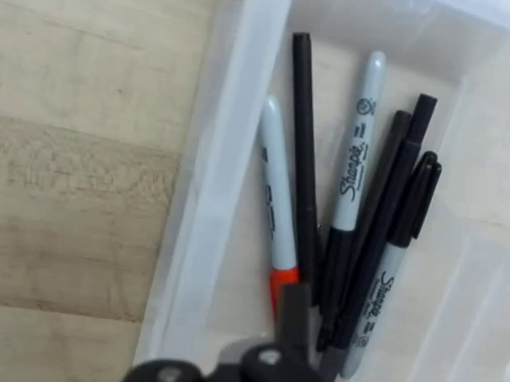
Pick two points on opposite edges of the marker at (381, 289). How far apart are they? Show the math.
Actual span: about 13.4 cm
Opposite edges: (347, 379), (435, 154)
Span in the image = sqrt((435 - 347)^2 + (379 - 154)^2) = 242 px
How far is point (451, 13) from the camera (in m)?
0.251
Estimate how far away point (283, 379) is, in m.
0.113
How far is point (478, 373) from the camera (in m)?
0.275
